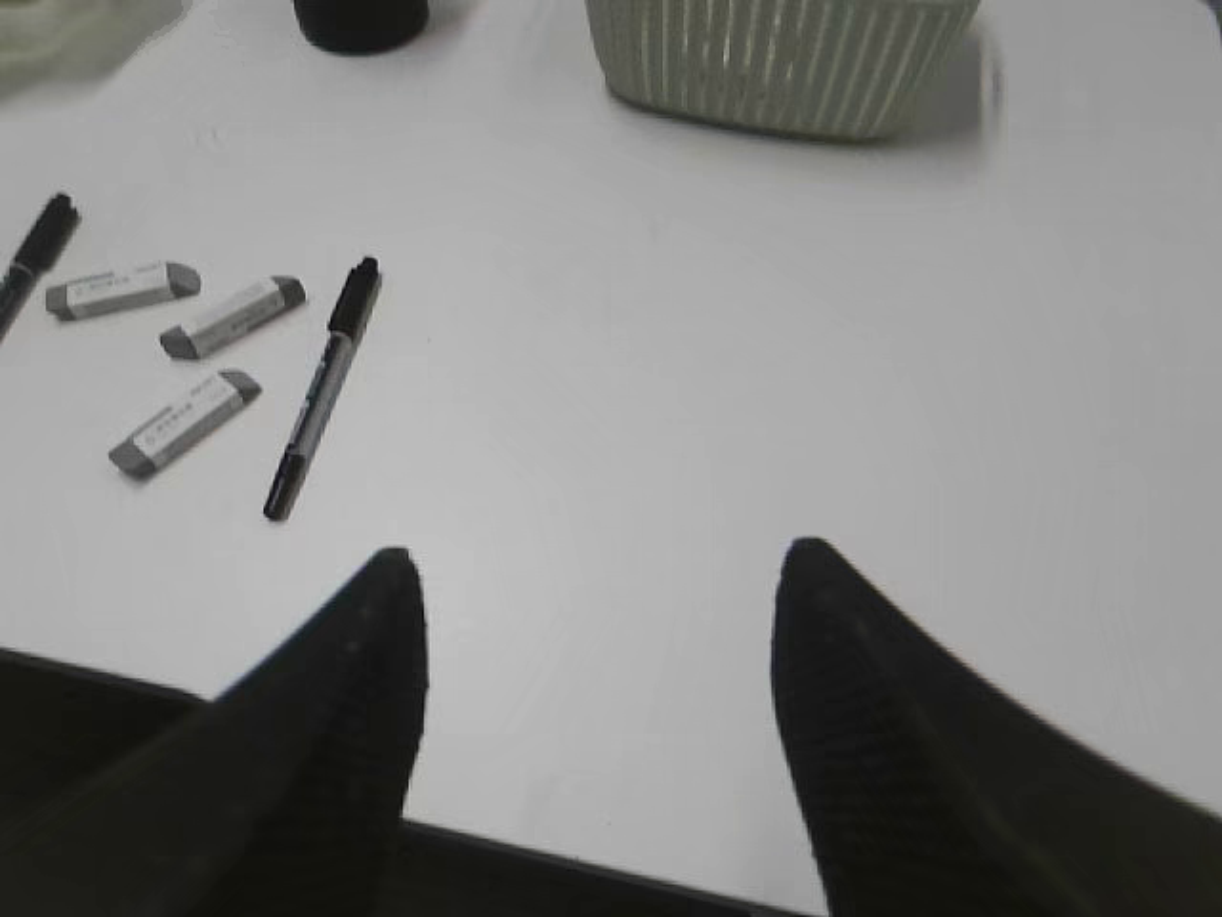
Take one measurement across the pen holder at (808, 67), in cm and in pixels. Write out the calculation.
Real size ≈ 17.1 cm
Opposite edges: (604, 70), (938, 70)
Size in pixels = 938 − 604 = 334 px
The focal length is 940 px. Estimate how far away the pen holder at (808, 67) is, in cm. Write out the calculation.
Distance from the camera = focal length × real size ÷ size in pixels = 940 × 17.1 ÷ 334 = 48.1 cm
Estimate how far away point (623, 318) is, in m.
0.437
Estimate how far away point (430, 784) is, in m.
0.320
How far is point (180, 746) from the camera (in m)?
0.075
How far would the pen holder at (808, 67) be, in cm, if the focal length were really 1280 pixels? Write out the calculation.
Distance from the camera = focal length × real size ÷ size in pixels = 1280 × 17.1 ÷ 334 = 65.5 cm
